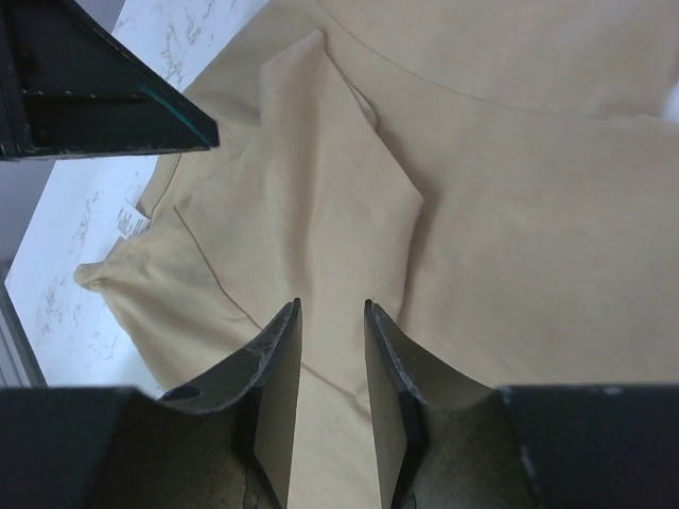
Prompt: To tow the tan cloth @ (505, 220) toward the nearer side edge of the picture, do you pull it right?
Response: yes

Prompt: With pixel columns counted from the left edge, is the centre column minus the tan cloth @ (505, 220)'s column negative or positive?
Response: negative

